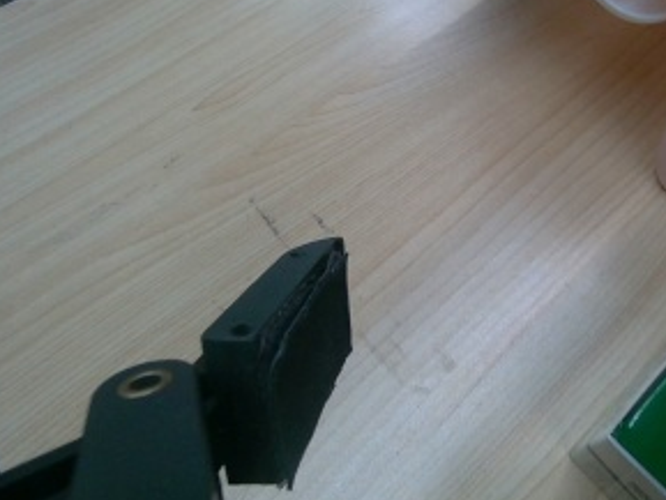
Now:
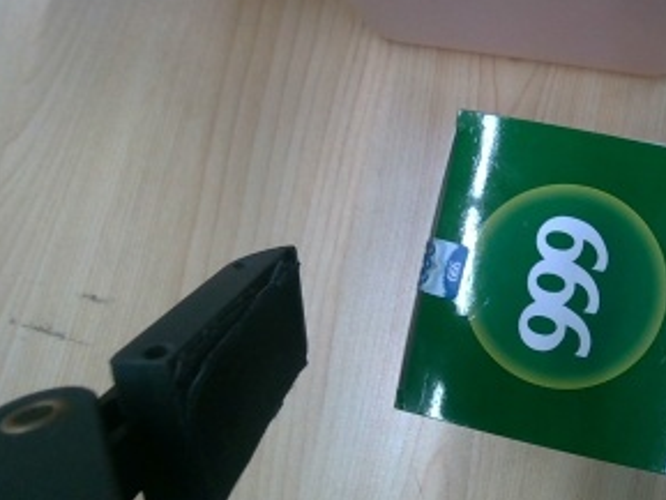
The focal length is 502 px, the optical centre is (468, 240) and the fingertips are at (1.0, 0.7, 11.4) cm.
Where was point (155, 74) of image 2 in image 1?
[473, 111]
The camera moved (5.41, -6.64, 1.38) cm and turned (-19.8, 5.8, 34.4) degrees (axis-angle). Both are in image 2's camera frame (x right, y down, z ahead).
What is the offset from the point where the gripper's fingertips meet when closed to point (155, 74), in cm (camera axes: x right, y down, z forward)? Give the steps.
Match in image 1: (473, 111)
Lens distortion: small
Without the rotation = (473, 111) rotated by (19.8, -5.8, -34.4) degrees = (277, -51)
Disparity in y = -51 - 74 = -125 px
Pixels from centre = -51 - 240 = -291 px
Depth = (focal length * move down - pixels from centre * move ahead) / disparity = (502 * (-6.64) - (-291) * 1.38) / (-125) = (-3333.28 - (-401.58)) / (-125) = -2931.7 / (-125) = 23.5 cm
Right of the camera = (x - centre x) * depth / focal length = (155 - 468) * 23.5 / 502 = -14.7 cm
Down from the camera = (y - centre y) * depth / focal length = (74 - 240) * 23.5 / 502 = -7.8 cm
Offset = (right, down, depth) - fingertips = (-14.7, -7.8, 23.5) - (1.0, 0.7, 11.4) = (-15.7, -8.5, 12.1) cm
Between the fingers? no
